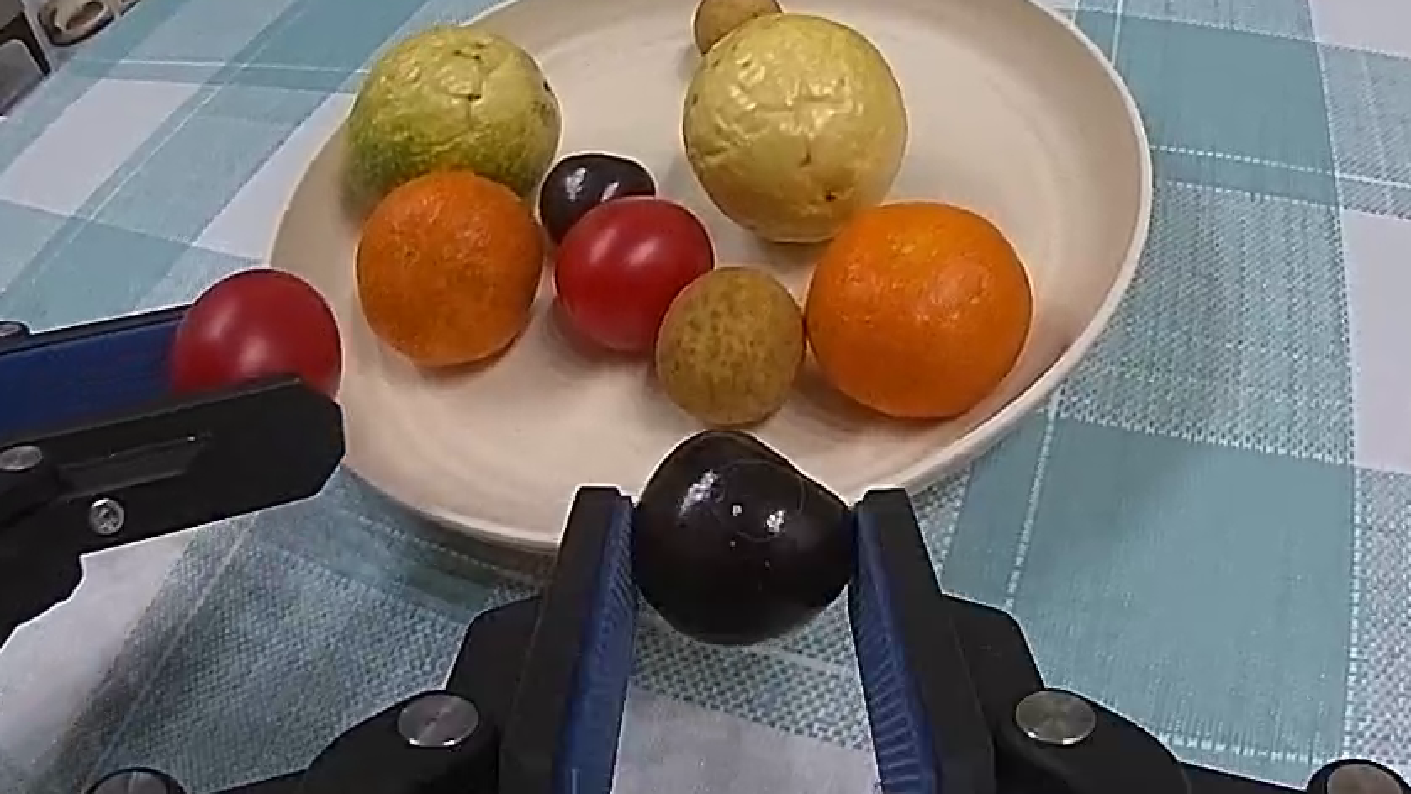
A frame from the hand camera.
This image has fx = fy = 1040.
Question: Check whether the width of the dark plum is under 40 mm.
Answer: yes

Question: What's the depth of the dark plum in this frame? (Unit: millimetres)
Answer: 112

